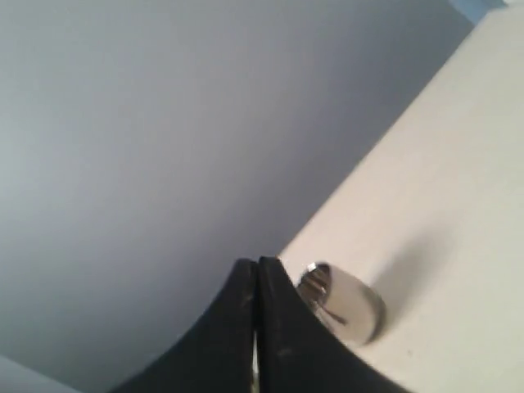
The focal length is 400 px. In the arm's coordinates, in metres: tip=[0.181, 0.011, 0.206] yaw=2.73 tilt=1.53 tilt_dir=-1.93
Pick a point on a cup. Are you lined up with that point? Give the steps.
Cup: pixel (348, 305)
Where the gripper would land if lowered vertically: below the image
Gap right in the image ≈ -0.103 m
Gap up in the image ≈ 0.207 m
Image right, in the arm's axes = (cos(yaw), sin(yaw)) = (cos(2.73), sin(2.73)) = (-0.916, 0.400)
Image up, in the arm's axes = (-sin(yaw), cos(yaw)) = (-0.400, -0.916)
Move = gap right × image right + gap up × image up = -0.103 × (-0.916, 0.400) + 0.207 × (-0.400, -0.916) = (0.012, -0.231) m
Goal = tip + move = (0.181, 0.011) + (0.012, -0.231) = (0.193, -0.220) m
Distance to move = √(0.012² + (-0.231)²) = 0.231 m
Lined up (within 0.02 m)? 0.231 ≥ 0.02, so no
